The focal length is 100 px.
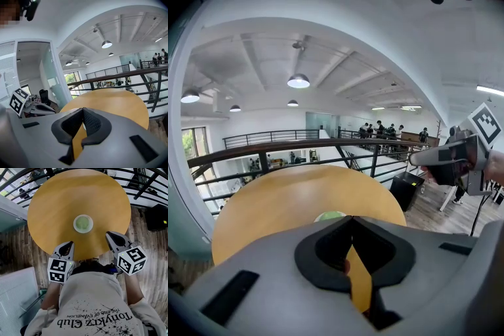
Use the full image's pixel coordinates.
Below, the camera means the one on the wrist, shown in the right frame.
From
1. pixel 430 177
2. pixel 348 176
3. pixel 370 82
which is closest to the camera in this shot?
pixel 430 177

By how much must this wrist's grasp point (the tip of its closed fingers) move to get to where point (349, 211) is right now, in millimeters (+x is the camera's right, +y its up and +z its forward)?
(35, -153, 331)

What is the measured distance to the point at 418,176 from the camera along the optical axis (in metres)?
1.31

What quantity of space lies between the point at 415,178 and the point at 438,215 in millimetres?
838

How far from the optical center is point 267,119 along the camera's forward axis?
4939 mm

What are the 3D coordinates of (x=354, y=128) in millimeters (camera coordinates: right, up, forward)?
(1273, 2927, 6869)

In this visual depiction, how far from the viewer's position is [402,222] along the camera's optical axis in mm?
351

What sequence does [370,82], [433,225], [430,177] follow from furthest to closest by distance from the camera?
1. [370,82]
2. [433,225]
3. [430,177]

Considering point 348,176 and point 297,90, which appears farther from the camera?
point 297,90

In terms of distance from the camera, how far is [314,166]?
94.2 cm

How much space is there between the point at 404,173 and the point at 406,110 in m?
6.18

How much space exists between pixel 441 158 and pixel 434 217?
1.89 metres

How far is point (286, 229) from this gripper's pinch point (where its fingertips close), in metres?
0.38

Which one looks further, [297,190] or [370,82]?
[370,82]

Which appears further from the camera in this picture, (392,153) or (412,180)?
(392,153)

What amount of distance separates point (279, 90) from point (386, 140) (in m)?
6.35

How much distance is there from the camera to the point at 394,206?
17.63 inches

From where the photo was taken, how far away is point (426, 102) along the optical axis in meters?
1.72

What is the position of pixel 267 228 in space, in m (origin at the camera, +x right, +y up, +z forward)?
(-0.287, -0.242, 0.338)

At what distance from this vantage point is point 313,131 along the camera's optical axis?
649.1cm

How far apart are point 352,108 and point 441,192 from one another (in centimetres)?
740.9

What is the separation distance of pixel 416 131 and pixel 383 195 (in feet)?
22.21

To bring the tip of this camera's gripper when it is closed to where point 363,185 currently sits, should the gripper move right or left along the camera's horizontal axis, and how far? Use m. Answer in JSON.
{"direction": "right", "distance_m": 0.162}

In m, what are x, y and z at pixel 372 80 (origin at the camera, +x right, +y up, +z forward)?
(1.568, 4.163, 3.533)

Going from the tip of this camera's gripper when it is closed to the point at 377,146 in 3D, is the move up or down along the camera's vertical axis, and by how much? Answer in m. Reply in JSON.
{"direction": "up", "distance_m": 0.366}

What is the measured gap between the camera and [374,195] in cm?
54.3

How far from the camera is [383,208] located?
0.45 metres
